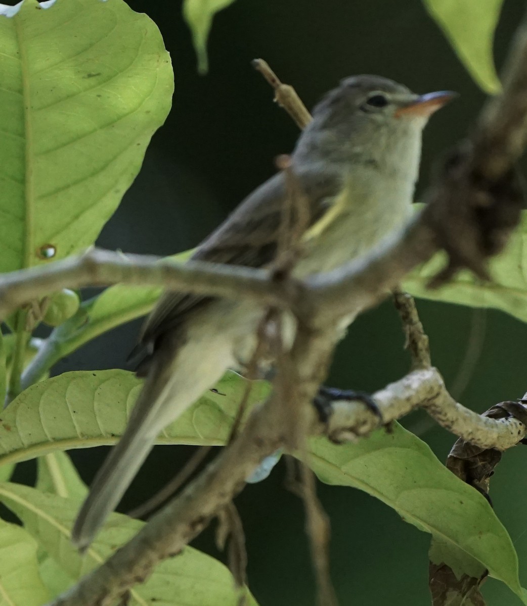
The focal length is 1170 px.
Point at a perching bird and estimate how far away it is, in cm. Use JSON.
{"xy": [335, 236], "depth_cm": 21.3}
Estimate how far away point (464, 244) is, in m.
0.132
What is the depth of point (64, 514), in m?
0.237
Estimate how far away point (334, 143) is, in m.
0.249
